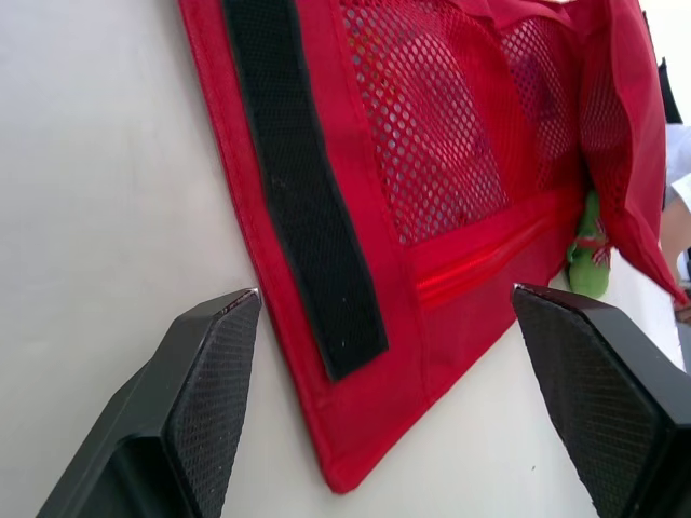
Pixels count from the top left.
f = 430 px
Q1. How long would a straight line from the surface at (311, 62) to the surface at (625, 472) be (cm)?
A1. Approx. 11.3 cm.

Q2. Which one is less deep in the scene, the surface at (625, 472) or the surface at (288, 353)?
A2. The surface at (625, 472).

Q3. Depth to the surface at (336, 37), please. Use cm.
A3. Approx. 12.3 cm.

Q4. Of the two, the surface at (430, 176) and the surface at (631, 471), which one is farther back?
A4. The surface at (430, 176).

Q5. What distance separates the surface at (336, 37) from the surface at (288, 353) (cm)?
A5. Approx. 9.1 cm.

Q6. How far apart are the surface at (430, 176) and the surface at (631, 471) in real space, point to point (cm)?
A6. Approx. 10.8 cm.

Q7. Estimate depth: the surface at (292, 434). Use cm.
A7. Approx. 10.5 cm.

